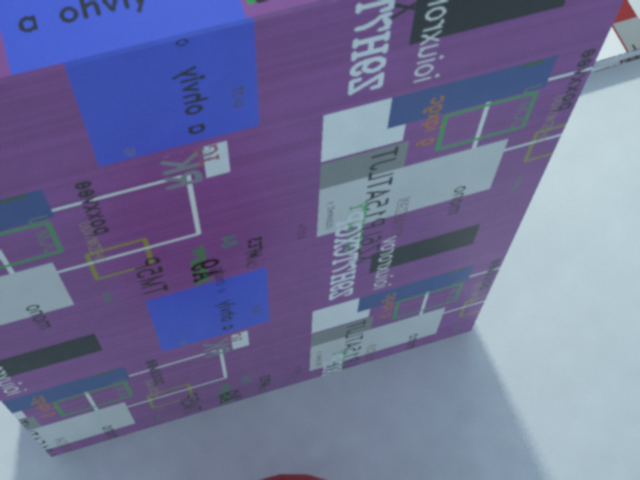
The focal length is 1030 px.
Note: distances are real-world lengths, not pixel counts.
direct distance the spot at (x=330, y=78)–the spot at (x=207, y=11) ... 44 millimeters
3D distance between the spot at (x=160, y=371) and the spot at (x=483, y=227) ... 145 millimeters
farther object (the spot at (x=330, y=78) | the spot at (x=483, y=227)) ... the spot at (x=483, y=227)
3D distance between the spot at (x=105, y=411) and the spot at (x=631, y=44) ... 351 millimeters
